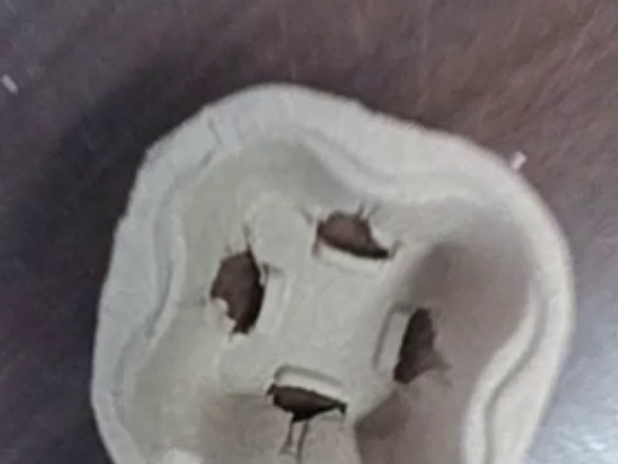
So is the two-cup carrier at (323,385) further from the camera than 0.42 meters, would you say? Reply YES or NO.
NO
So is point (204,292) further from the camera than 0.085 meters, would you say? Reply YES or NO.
YES
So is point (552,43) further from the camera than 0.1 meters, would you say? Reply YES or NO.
YES
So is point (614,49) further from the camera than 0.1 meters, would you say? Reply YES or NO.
YES
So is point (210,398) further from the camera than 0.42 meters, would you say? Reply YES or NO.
NO
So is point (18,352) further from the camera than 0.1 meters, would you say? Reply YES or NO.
YES
